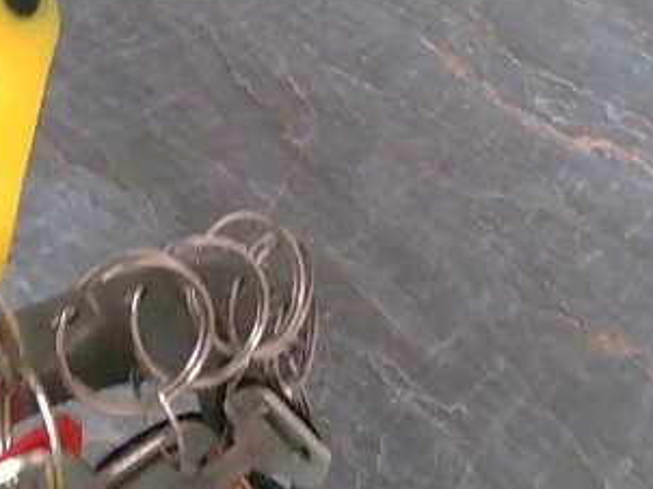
If you measured straight from the spot at pixel (31, 286) to the spot at pixel (221, 154) with a ruler, what would you get in millimetres?
~103 millimeters
the depth at the spot at pixel (122, 184) in millimetres?
~352 millimeters
Is the separation between the spot at pixel (221, 154) and the camera under 200 millimeters? Return a boolean.
False
Distance of the spot at pixel (139, 399) from the lens in millimetres?
~123 millimeters
Tell me how far into the scene the spot at pixel (600, 260) sits, measured from the camera. (in millimetres)
~368 millimeters
I want to know how far the spot at pixel (180, 135) is from the camera. (in millimetres)
~374 millimeters
please estimate depth for the spot at pixel (472, 295)
(in millimetres)
~346 millimeters
At what distance from the camera does the spot at pixel (31, 286) appear in millimetres?
~315 millimeters
